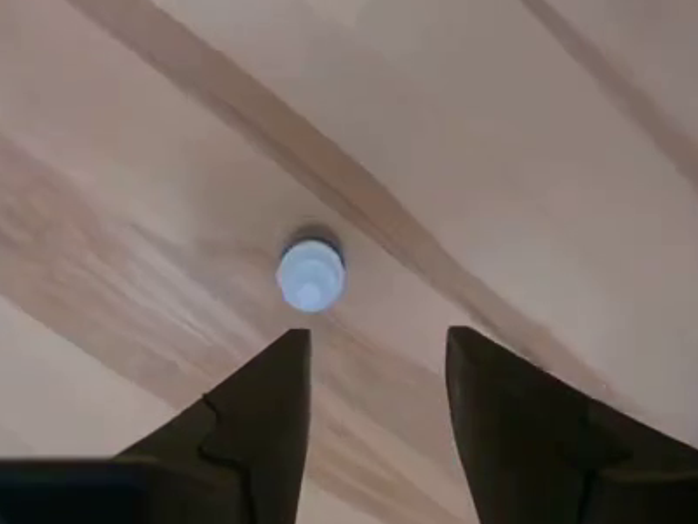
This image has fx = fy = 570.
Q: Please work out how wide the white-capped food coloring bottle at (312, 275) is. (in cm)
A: Something like 1.9 cm.
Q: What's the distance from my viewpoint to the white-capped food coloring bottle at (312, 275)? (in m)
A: Roughly 0.149 m.
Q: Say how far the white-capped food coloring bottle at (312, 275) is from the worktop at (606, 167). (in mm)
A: Estimated: 102 mm.
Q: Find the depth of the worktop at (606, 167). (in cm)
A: It's about 17.8 cm away.
